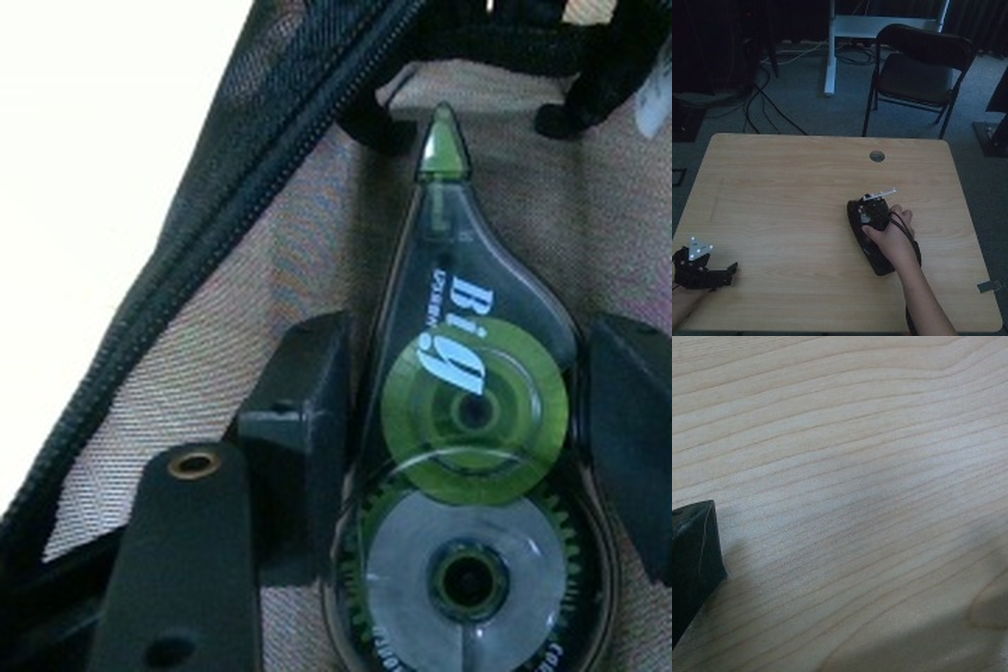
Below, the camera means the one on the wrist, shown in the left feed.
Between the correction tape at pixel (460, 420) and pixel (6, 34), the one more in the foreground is the correction tape at pixel (460, 420).
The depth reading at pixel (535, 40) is 3.8 inches.
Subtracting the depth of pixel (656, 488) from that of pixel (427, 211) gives 0.9 inches.
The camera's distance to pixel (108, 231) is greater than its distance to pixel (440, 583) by 2.8 inches.
